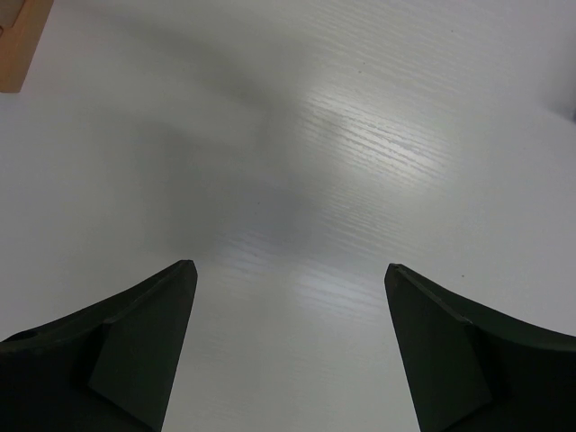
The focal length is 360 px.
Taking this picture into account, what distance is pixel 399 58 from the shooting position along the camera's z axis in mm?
201

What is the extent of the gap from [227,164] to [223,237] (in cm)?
4.8

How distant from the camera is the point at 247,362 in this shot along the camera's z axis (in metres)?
0.264

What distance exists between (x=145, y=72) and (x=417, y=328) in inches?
7.54

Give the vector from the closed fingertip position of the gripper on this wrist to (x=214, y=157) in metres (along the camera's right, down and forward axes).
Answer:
(-0.046, -0.060, 0.066)

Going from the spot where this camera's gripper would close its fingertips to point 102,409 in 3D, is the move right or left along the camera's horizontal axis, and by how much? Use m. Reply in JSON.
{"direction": "left", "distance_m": 0.040}

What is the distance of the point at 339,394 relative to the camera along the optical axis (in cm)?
27.7

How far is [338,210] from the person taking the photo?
0.750 feet

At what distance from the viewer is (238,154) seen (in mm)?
215

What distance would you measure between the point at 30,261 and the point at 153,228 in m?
0.088

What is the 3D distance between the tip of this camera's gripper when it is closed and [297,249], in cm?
8.8

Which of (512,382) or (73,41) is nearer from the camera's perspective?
(512,382)

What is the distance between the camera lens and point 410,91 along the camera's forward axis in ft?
0.678

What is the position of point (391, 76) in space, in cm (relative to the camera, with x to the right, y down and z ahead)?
(5.6, -8.3, 20.4)

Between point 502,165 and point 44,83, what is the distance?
27.8cm

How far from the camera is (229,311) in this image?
0.820ft

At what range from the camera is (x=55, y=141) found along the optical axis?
0.686 feet

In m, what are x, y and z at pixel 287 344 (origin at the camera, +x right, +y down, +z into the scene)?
(-0.005, 0.091, 0.260)

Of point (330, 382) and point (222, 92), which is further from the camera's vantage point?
point (330, 382)

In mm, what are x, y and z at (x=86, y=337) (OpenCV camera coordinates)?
(-43, 24, 73)

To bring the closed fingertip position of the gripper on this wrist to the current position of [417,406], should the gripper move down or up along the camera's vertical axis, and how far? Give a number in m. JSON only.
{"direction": "down", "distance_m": 0.039}

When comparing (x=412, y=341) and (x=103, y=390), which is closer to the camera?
(x=103, y=390)

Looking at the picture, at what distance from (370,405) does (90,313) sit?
10.04 inches

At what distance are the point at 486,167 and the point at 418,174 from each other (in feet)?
0.144

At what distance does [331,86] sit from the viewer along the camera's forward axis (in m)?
0.205

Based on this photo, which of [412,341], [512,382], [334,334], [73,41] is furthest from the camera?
[334,334]

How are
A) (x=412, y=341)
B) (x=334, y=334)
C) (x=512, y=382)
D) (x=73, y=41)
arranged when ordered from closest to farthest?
(x=512, y=382)
(x=412, y=341)
(x=73, y=41)
(x=334, y=334)
